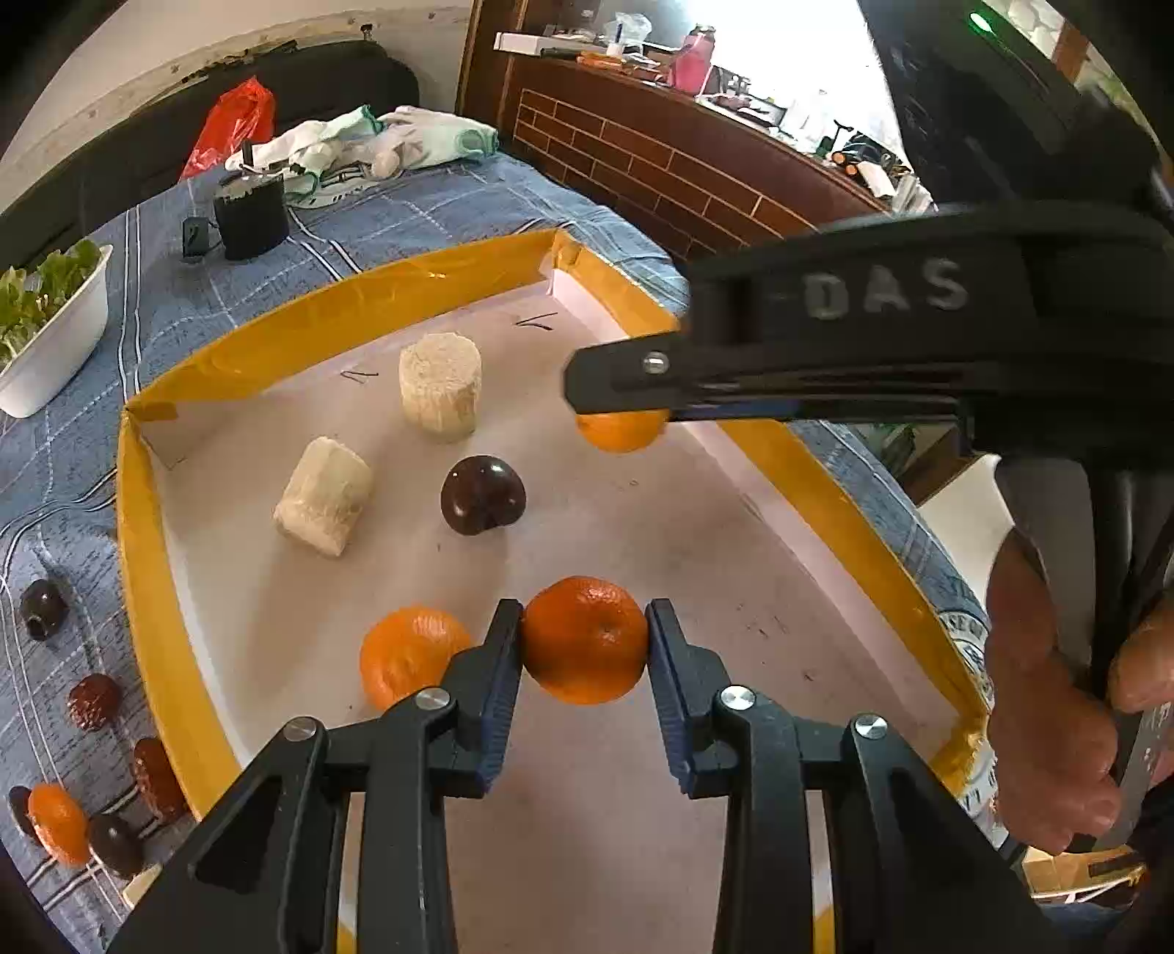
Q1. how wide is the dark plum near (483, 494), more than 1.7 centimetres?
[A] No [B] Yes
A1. B

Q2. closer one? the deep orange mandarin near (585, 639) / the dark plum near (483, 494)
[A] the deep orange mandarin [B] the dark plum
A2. A

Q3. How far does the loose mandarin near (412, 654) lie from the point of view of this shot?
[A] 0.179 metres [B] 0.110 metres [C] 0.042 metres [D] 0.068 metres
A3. B

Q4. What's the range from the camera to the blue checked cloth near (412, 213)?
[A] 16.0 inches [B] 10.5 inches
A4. B

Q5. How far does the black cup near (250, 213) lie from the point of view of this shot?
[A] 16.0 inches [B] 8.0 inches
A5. B

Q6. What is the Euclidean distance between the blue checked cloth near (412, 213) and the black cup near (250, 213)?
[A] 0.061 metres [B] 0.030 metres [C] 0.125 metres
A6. C

